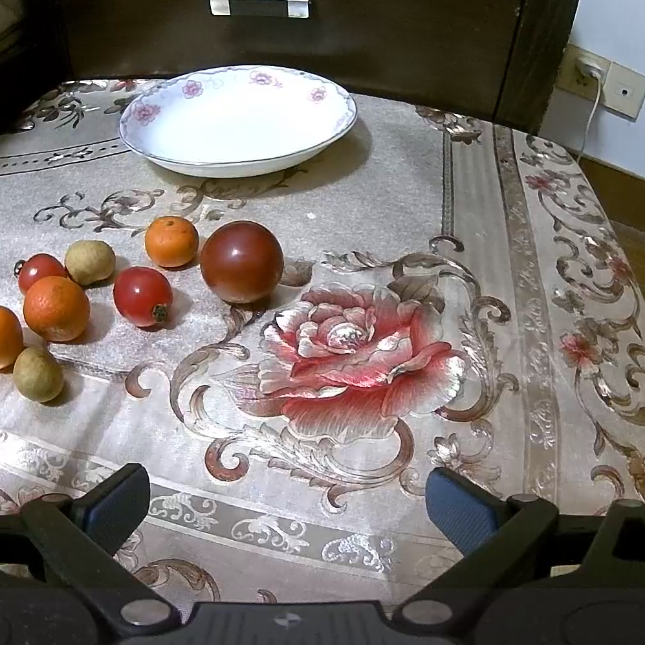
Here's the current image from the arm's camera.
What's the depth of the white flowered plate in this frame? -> 36 cm
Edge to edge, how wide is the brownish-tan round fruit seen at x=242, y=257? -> 4 cm
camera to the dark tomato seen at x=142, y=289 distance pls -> 23 cm
